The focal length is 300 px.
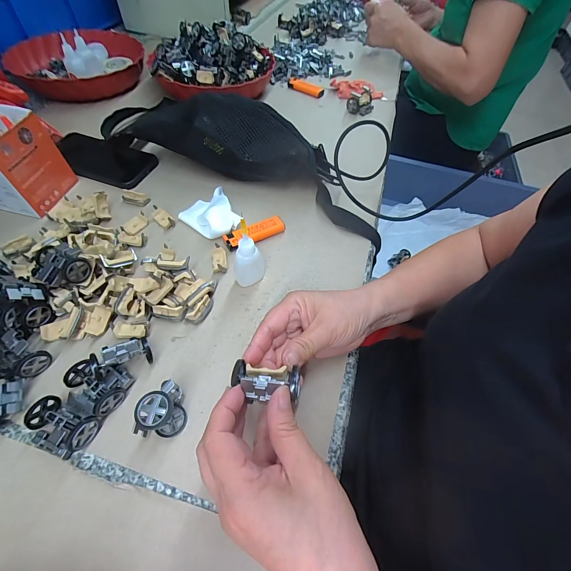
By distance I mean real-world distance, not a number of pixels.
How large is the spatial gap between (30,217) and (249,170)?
0.989ft

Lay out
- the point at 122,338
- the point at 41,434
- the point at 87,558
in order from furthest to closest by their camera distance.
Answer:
the point at 122,338 > the point at 41,434 > the point at 87,558

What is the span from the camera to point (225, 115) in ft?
1.326

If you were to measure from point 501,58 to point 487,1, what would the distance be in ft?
0.337

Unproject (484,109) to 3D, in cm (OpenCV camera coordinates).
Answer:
(49.3, -43.7, 73.2)

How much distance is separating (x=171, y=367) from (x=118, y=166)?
36.8cm

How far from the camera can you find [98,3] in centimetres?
76.2

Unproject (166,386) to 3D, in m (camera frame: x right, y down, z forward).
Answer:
(-0.099, 0.084, 0.246)

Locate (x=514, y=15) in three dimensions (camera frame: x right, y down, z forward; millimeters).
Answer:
(430, -507, 556)

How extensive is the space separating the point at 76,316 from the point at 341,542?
29.9 centimetres

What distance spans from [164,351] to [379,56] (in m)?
0.897

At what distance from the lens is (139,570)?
0.685 feet

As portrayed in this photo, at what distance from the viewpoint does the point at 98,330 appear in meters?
0.304

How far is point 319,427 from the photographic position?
267mm

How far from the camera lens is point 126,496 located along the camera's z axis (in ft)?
0.763

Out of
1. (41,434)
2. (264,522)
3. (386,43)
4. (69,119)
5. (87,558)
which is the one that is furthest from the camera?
(386,43)

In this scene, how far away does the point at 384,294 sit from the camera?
28.8 centimetres

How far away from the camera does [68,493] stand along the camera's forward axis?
23.2cm

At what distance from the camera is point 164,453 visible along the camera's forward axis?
0.818ft

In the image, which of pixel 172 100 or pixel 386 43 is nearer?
pixel 172 100

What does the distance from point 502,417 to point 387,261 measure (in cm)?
58.5

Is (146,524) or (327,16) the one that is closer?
(146,524)

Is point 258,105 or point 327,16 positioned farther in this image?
point 327,16
